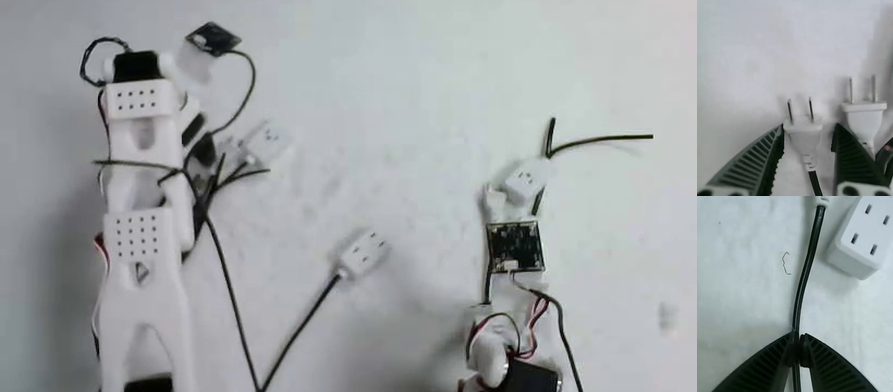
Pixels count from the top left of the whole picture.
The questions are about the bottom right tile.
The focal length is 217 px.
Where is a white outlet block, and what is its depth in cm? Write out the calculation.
Pixel: (863, 237)
Opposite edges: (844, 220), (889, 245)
Span in pixels = √((889 - 844)² + (245 - 220)²) = 51 px
Physical span ≈ 2.8 cm
Distance = focal length · physical span / span in pixels = 217 · 2.8 / 51 = 11.9 cm
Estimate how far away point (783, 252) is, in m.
0.135
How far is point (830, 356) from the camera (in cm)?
10.7
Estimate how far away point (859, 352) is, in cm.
14.1
